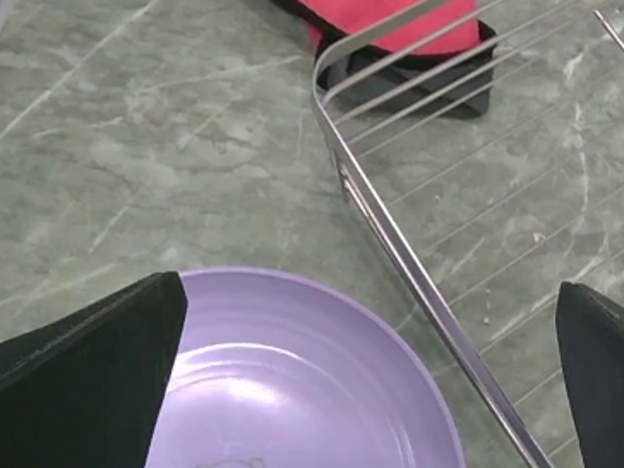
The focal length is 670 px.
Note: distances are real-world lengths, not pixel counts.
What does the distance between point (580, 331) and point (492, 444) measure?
0.805 feet

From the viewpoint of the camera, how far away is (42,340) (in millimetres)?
108

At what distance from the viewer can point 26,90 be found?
38.1 centimetres

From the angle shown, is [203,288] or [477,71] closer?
[203,288]

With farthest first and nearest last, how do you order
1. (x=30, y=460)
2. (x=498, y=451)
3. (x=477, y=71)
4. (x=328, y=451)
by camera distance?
(x=477, y=71), (x=498, y=451), (x=328, y=451), (x=30, y=460)

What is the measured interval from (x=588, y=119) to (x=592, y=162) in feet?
0.094

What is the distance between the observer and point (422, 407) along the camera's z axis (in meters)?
0.294

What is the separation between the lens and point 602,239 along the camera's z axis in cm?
38.1

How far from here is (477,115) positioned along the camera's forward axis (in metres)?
0.394

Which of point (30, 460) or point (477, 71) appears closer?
point (30, 460)

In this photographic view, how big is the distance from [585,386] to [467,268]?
252 mm

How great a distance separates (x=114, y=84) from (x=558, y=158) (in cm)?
26.1

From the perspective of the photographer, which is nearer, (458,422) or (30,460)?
(30,460)

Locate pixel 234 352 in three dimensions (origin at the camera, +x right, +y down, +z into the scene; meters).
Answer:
(-0.034, 0.052, 0.307)

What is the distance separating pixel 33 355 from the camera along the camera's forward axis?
0.101m

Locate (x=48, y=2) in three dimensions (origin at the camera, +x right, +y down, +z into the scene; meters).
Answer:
(-0.148, -0.132, 0.395)

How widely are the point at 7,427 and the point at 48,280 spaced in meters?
0.282

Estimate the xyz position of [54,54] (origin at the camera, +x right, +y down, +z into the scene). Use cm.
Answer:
(-14.2, -10.0, 38.7)

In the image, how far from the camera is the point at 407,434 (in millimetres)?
296

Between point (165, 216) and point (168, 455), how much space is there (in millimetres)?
127

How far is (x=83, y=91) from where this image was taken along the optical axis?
0.383 metres

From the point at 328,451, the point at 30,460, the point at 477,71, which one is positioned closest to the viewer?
the point at 30,460

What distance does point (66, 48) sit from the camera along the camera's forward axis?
1.276 ft
